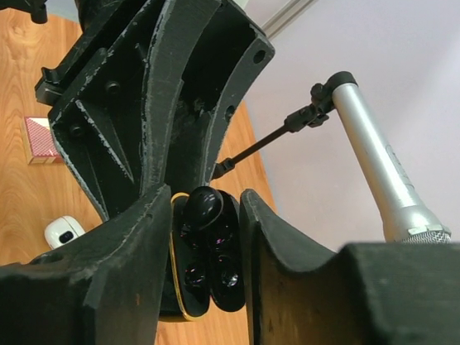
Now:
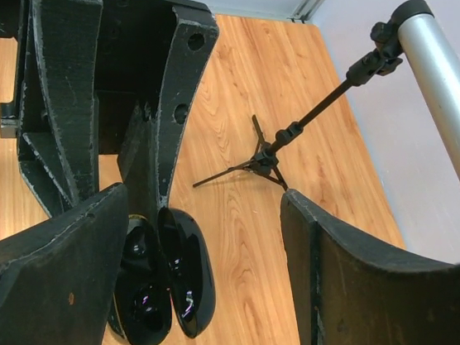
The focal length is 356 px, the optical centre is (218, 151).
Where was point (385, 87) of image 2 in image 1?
[296, 144]
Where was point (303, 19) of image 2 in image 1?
hidden
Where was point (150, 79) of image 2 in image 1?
[200, 76]
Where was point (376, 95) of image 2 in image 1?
[286, 150]
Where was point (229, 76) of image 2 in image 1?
hidden
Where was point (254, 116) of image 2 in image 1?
hidden
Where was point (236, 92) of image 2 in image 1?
hidden
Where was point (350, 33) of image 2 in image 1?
[267, 94]
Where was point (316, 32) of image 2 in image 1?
hidden
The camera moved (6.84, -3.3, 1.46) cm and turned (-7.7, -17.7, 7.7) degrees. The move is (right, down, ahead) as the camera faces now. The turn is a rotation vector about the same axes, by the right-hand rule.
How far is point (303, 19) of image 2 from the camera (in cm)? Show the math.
Same point in image 1: hidden, so can't triangulate
Depth by eye ≈ 88.3 cm
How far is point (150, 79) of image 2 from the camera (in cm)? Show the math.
Same point in image 1: (200, 76)
Lens distortion: small
Corrected for the turn = (200, 76) rotated by (7.7, 17.7, -7.7) degrees = (299, 17)
Shift in x = 299 - 150 = 149 px
Pixels from centre = 299 - 218 = 81 px
Depth = (focal length × move right - pixels from centre × move ahead) / shift = (356 × 6.84 - 81 × 1.46) / 149 = (2435.04 - 118.26) / 149 = 2316.78 / 149 = 15.5 cm
